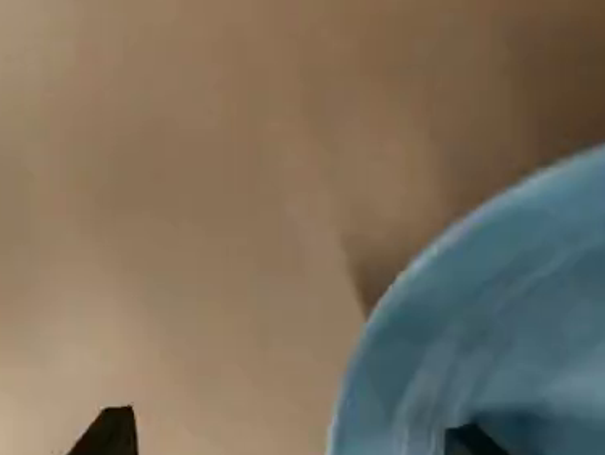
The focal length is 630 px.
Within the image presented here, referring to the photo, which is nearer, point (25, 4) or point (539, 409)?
point (539, 409)

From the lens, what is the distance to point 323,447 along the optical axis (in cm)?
17.5

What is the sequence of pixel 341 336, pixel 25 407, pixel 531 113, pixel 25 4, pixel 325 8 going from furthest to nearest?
1. pixel 25 407
2. pixel 25 4
3. pixel 341 336
4. pixel 325 8
5. pixel 531 113

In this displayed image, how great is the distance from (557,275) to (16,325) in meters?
0.288

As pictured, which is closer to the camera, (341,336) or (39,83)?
(341,336)

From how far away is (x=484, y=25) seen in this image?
0.108 m

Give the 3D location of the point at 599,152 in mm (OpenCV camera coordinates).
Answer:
(45, -11, 92)

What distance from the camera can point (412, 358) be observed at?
0.127 metres

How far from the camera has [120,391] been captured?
0.848 feet

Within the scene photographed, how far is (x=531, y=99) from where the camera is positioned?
0.346 feet

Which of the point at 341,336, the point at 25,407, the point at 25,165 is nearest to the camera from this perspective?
the point at 341,336

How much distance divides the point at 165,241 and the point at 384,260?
8.8 cm

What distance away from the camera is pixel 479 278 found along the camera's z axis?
115 mm

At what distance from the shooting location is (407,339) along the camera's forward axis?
125mm

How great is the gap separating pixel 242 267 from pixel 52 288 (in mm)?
137

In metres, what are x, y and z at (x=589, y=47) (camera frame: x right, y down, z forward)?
(0.046, -0.029, 0.096)

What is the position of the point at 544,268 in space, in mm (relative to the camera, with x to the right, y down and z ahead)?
(43, 7, 110)

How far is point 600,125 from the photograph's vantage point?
9.9 cm

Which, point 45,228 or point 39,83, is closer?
point 39,83

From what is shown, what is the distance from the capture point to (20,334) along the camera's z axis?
0.323 metres

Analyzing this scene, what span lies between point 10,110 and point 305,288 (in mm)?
167

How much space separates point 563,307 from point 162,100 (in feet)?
0.407

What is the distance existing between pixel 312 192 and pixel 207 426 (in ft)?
0.351
